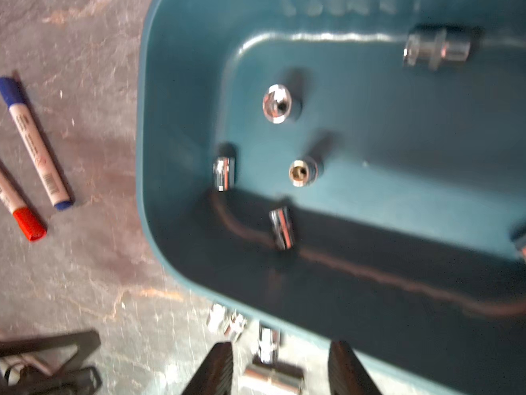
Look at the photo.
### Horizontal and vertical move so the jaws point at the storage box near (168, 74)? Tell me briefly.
2.5 inches to the left and 3.2 inches up, roughly.

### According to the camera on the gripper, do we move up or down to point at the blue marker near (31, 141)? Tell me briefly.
Should be up.

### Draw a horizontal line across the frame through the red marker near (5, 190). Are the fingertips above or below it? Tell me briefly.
In the frame, the fingertips are below the red marker near (5, 190).

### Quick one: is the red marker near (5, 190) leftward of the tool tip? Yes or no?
Yes

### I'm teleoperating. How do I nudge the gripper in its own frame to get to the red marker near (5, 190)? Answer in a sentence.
Go 12.6 inches to the left, 1.5 inches down and 8.8 inches forward.

